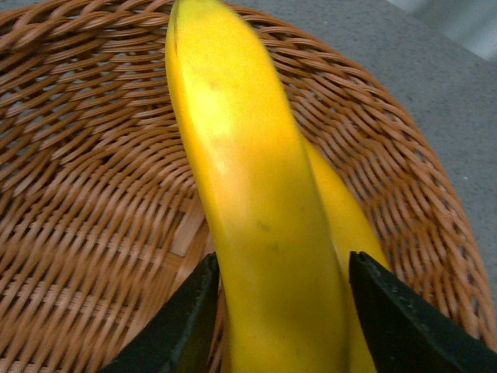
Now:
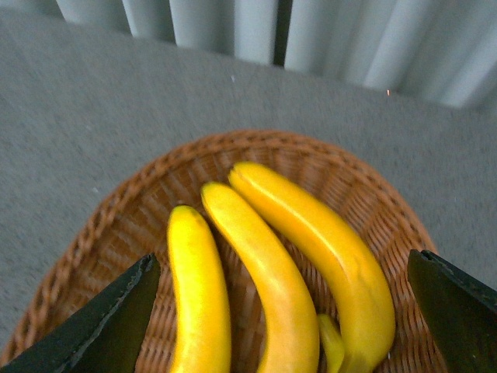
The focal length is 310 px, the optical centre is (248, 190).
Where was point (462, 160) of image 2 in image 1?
[479, 128]
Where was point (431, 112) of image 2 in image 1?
[455, 57]
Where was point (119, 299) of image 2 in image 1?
on the gripper
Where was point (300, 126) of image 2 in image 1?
hidden
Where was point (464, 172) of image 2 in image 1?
[480, 144]
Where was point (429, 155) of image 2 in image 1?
[446, 114]
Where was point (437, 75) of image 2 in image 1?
[476, 8]
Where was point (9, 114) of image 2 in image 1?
out of view
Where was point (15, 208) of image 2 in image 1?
out of view
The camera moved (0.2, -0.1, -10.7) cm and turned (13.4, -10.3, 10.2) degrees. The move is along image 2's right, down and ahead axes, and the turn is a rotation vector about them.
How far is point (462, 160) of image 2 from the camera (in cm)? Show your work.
Match in image 1: (479, 128)
Lens distortion: small
Corrected for the turn = (479, 128) rotated by (-13.4, 10.3, -10.2) degrees = (557, 147)
Shift in x = 557 - 462 = 95 px
Pixels from centre = 557 - 248 = 309 px
Depth = (focal length * move right - pixels from centre * move ahead) / shift = (310 * 0.2 - 309 * (-10.7)) / 95 = (62 - (-3306.3)) / 95 = 3368.3 / 95 = 35.5 cm
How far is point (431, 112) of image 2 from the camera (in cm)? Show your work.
Match in image 1: (455, 57)
Lens distortion: small
Corrected for the turn = (455, 57) rotated by (-13.4, 10.3, -10.2) degrees = (500, 84)
Shift in x = 500 - 431 = 69 px
Pixels from centre = 500 - 248 = 252 px
Depth = (focal length * move right - pixels from centre * move ahead) / shift = (310 * 0.2 - 252 * (-10.7)) / 69 = (62 - (-2696.4)) / 69 = 2758.4 / 69 = 40.0 cm
